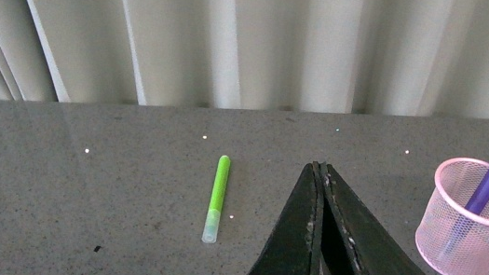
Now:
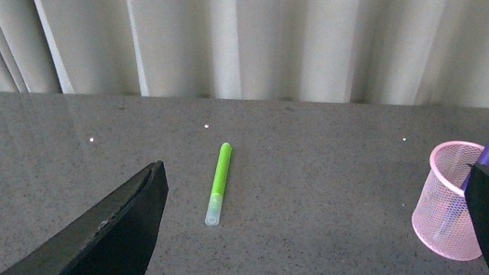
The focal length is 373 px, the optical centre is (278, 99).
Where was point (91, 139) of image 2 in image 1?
[86, 150]
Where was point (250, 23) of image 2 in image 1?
[249, 32]
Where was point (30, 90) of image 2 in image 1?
[25, 99]
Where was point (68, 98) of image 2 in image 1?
[64, 107]
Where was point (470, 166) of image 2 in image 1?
[476, 184]
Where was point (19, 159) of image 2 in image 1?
[11, 171]
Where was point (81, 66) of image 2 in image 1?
[77, 74]
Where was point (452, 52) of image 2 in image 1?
[456, 62]
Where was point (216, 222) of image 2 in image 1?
[213, 240]
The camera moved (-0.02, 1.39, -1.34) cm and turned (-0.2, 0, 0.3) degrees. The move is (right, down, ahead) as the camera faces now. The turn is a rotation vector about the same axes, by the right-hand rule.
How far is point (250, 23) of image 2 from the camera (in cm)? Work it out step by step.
Match in image 1: (249, 32)
Lens distortion: small
With the camera's turn undone = (249, 32) rotated by (0.2, 0, -0.3) degrees = (249, 31)
Disparity in y = 31 - 23 = 8 px, too small to triangulate
Depth by eye ≈ 58.0 cm
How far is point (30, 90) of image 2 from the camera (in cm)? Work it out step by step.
Match in image 1: (25, 99)
Lens distortion: small
With the camera's turn undone = (25, 99) rotated by (0.2, 0, -0.3) degrees = (25, 99)
Disparity in y = 99 - 90 = 9 px, too small to triangulate
Depth by eye ≈ 64.7 cm
